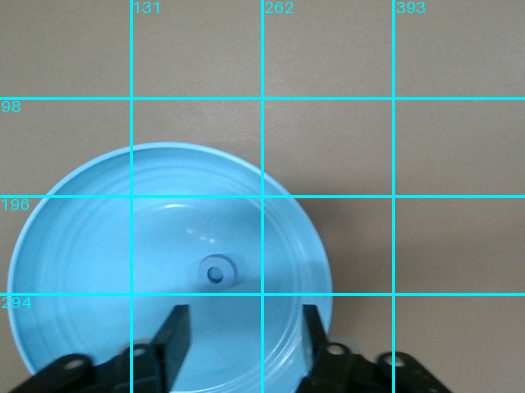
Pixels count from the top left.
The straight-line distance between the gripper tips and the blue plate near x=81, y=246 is 0.12 m.
